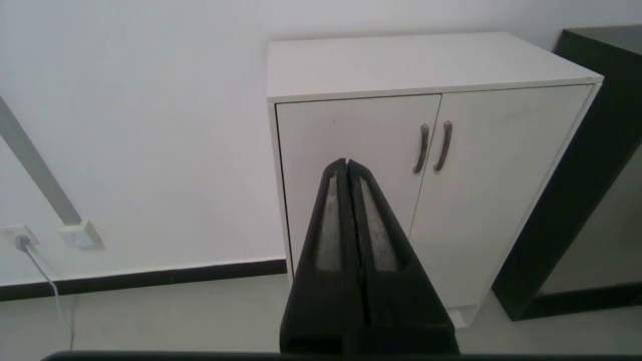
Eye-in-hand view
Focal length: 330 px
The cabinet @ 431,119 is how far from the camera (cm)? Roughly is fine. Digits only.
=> 46
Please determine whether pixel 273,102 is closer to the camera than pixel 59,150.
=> yes
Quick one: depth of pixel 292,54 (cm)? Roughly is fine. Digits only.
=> 53
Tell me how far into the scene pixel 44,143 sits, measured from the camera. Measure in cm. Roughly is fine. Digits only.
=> 68
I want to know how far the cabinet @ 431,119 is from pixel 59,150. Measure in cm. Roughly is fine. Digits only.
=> 74
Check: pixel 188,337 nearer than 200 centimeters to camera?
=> yes
